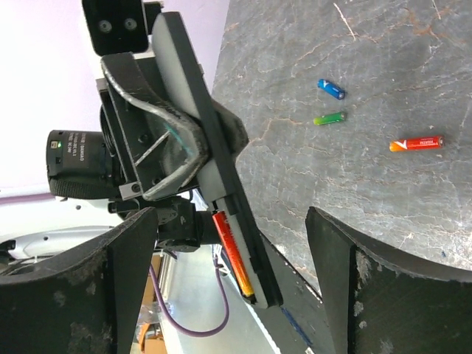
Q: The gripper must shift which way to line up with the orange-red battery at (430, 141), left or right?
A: Confirmed: right.
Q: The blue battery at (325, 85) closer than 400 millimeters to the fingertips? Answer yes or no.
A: Yes.
